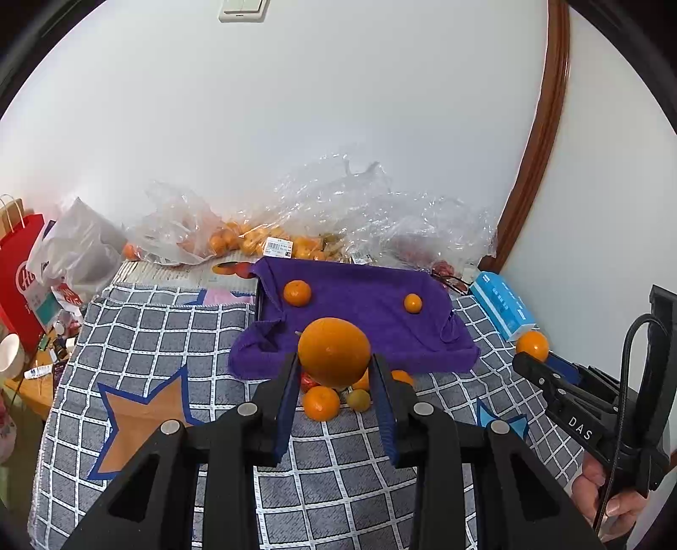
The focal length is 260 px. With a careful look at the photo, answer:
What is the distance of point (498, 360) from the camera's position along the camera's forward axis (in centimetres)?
38.0

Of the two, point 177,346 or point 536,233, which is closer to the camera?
point 177,346

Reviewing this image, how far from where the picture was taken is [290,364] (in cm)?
10.0

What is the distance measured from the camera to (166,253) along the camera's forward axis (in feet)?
1.15

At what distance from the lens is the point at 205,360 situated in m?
0.29

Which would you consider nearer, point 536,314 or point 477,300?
point 477,300

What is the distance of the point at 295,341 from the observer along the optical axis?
342mm

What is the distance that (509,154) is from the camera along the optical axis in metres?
0.52

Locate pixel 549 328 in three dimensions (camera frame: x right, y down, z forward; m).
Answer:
(0.580, 0.095, 0.519)

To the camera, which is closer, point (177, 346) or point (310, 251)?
point (177, 346)

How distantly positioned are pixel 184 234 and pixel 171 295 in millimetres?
98

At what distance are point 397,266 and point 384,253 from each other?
44 millimetres

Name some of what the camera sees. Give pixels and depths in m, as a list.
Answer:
- large orange (333,352): 0.102 m
- checked cloth (169,338): 0.296 m

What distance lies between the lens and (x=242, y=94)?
1.173 feet

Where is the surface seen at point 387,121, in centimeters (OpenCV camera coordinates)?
(11.1, -35.6, 44.5)

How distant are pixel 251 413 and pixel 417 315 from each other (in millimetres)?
407

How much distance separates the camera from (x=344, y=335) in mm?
105

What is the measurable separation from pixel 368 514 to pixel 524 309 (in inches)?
18.91
